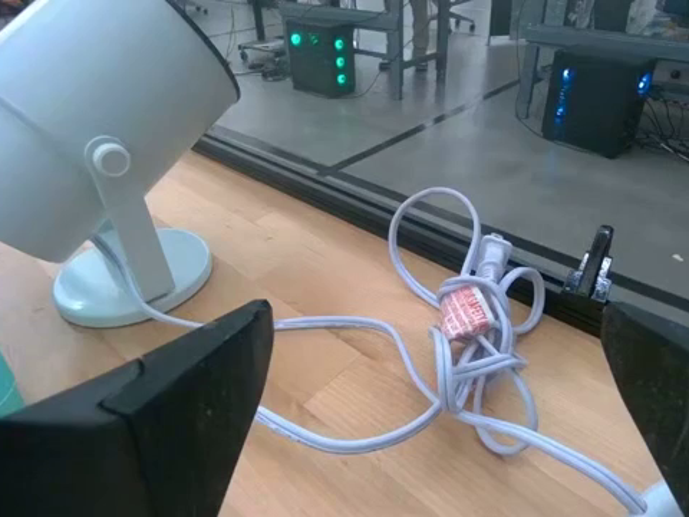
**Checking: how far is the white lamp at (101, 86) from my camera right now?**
Around 9.4 inches.

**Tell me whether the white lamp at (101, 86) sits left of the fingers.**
Yes.

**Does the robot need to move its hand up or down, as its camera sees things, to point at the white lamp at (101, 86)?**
Head up to aim at the white lamp at (101, 86).

